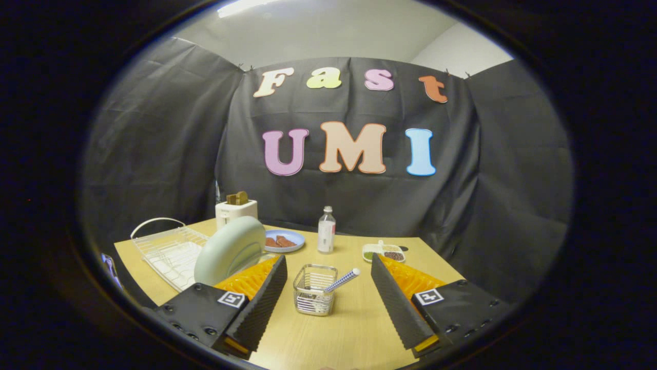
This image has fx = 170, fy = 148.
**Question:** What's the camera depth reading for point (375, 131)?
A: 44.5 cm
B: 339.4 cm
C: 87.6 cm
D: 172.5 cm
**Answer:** C

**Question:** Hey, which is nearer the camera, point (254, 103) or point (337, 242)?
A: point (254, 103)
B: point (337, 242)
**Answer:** B

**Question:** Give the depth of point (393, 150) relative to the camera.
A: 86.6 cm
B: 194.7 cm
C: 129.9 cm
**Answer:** A

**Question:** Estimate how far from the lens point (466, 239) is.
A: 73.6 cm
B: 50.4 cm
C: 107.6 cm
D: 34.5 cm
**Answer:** A

